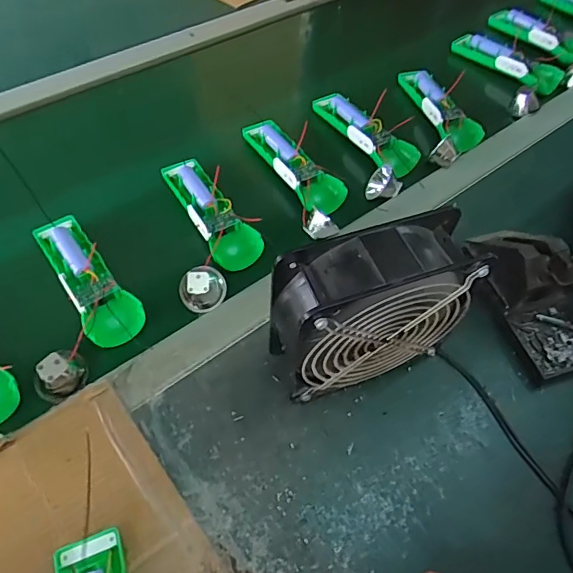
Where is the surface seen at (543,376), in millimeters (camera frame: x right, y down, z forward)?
(219, 77, 417)

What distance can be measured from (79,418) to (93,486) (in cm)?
5.4

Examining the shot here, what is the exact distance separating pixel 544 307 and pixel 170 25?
24.18 inches

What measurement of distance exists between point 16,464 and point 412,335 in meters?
0.313

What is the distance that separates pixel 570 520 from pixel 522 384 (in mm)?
108

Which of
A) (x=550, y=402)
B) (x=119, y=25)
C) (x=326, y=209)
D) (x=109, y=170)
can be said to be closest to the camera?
(x=550, y=402)

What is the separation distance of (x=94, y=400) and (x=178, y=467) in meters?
0.088

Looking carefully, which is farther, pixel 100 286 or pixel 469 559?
pixel 100 286

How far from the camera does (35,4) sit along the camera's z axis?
74.6 centimetres

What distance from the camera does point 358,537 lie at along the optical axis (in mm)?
357

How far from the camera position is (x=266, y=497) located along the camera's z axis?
0.371 m

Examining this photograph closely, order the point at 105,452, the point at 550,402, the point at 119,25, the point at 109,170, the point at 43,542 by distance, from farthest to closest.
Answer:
1. the point at 109,170
2. the point at 119,25
3. the point at 550,402
4. the point at 105,452
5. the point at 43,542

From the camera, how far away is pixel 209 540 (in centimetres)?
34.9

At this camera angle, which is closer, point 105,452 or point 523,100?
point 105,452

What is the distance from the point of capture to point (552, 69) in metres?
0.555

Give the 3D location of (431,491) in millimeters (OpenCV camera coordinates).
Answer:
(112, 157, 376)

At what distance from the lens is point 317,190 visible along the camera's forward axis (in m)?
0.521

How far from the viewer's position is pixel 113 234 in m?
0.820

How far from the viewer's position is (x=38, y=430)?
0.381m

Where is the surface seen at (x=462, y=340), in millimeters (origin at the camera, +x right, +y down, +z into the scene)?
(160, 49, 443)

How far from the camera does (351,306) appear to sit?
1.018 feet

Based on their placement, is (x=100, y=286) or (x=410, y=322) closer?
(x=410, y=322)

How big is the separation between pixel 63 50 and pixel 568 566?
0.835 m
